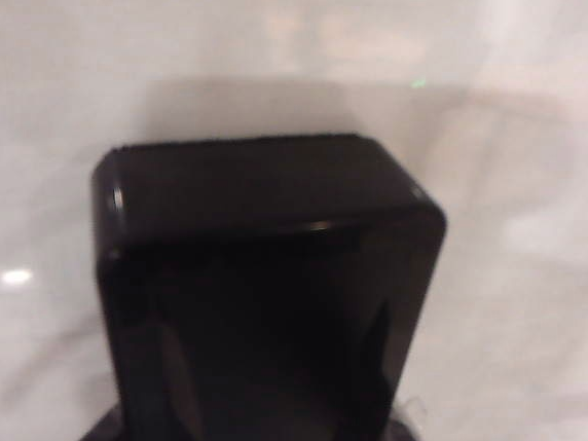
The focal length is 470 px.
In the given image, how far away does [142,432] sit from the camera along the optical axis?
8.2 cm

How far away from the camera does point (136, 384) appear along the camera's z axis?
0.257 feet

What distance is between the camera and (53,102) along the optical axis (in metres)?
0.079

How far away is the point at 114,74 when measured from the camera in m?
0.078

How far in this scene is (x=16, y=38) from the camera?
0.073 meters

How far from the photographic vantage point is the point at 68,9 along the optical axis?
0.072m

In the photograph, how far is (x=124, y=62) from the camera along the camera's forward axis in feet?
0.255

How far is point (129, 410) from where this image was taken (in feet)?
0.258

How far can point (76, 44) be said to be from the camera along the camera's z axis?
75 millimetres
